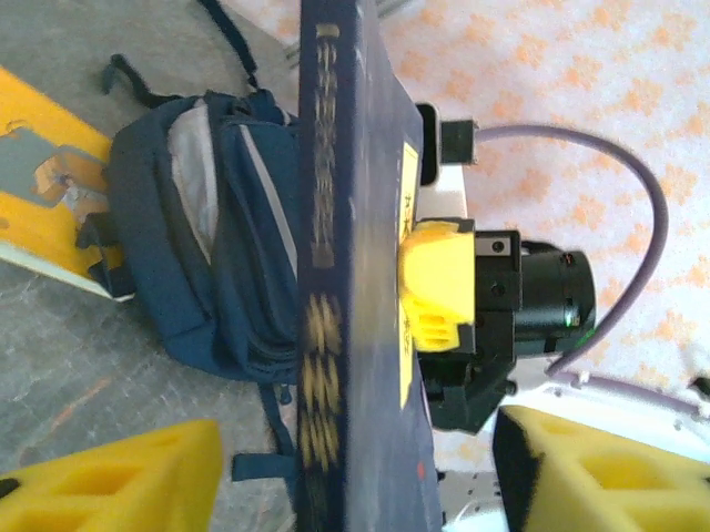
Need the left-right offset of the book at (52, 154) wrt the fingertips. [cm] 24.0 cm to the left
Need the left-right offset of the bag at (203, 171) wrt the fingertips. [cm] 13.0 cm to the left
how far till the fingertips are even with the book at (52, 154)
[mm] approximately 274 mm
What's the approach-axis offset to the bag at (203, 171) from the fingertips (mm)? approximately 298 mm
